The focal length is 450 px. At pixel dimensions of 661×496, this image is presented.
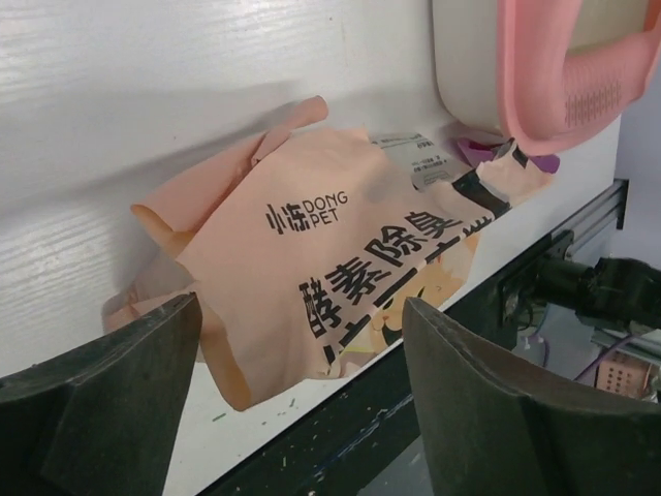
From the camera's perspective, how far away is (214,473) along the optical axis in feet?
1.09

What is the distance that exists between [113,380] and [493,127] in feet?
1.15

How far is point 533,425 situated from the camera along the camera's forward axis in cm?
6.1

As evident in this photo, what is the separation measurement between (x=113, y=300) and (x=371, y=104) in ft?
0.77

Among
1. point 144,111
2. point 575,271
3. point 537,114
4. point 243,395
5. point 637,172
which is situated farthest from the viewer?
point 637,172

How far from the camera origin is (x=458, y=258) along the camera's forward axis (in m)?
0.29

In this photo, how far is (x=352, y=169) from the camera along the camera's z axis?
22.8cm

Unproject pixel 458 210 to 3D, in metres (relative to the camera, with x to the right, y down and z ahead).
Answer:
(0.064, -0.019, 0.229)

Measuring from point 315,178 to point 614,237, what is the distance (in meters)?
0.81

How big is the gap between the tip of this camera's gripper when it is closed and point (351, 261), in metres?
0.05

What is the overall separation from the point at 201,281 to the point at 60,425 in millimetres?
87

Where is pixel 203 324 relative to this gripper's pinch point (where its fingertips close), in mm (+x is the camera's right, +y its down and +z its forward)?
(-35, 9, 7)

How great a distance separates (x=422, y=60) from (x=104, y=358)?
1.191 feet

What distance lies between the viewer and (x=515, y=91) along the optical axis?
33.0 cm

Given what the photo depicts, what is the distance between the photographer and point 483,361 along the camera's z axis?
0.295 feet

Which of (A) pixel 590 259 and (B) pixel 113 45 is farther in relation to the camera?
(A) pixel 590 259

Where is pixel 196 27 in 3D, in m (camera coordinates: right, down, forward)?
(-0.076, -0.124, 0.250)

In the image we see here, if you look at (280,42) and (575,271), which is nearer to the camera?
(280,42)

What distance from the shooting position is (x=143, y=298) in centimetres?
24.6

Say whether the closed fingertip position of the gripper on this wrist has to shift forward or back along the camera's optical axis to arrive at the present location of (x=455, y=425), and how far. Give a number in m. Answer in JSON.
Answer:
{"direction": "back", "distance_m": 0.054}

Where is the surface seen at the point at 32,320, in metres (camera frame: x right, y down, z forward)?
(-0.156, 0.038, 0.228)

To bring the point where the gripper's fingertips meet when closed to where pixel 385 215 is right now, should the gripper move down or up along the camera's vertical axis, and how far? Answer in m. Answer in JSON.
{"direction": "up", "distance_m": 0.034}

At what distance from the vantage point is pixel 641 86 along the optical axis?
1.486 feet

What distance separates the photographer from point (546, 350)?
71.9cm

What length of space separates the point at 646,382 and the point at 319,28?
3.104 feet

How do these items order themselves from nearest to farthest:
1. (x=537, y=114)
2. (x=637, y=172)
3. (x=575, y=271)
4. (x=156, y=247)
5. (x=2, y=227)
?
(x=2, y=227), (x=156, y=247), (x=537, y=114), (x=575, y=271), (x=637, y=172)
